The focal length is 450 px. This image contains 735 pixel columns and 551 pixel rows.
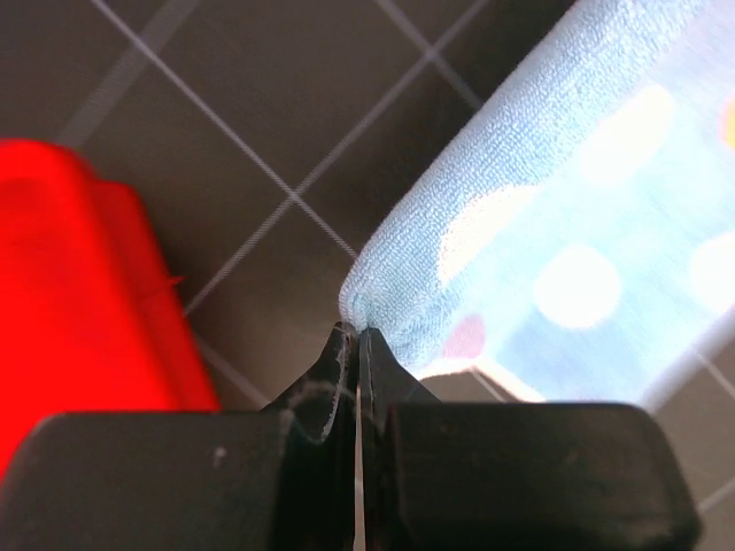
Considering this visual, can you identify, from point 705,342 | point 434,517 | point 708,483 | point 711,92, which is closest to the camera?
point 434,517

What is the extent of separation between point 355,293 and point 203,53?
0.178m

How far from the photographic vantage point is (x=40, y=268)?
256 mm

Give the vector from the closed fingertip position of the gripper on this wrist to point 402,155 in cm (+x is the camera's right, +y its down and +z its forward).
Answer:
(2.2, -8.6, 9.8)

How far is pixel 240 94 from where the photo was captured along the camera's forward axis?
0.791ft

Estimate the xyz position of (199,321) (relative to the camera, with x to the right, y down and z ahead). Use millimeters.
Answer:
(-101, 26, 268)

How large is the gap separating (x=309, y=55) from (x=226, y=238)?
4.29 inches

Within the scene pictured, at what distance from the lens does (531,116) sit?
0.126 metres

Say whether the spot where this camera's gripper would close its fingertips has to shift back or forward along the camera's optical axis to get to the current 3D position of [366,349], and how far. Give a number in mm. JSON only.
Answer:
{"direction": "back", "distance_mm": 34}

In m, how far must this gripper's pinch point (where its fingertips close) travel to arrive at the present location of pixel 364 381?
0.055

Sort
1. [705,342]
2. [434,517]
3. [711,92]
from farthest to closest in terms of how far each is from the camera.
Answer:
[705,342] > [711,92] > [434,517]

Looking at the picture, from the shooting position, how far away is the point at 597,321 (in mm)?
262

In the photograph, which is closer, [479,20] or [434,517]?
[434,517]

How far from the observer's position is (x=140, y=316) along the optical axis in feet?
0.639

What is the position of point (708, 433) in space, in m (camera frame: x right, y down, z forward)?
(0.217, 0.099, 0.285)

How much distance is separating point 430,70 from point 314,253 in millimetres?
117

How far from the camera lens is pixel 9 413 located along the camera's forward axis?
279 millimetres

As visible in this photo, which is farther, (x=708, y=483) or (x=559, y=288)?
(x=708, y=483)

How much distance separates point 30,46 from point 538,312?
31.1cm

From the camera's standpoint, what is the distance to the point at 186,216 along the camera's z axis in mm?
255

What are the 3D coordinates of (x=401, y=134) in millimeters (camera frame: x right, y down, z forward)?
(18, -78, 246)

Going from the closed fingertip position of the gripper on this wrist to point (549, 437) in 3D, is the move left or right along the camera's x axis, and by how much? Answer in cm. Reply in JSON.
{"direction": "right", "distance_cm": 1.6}

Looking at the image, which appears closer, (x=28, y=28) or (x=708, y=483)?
(x=28, y=28)

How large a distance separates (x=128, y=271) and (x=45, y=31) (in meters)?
0.147

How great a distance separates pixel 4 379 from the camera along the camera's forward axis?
27.3cm

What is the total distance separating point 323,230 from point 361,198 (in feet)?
0.092

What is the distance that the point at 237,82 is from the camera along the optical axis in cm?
24.0
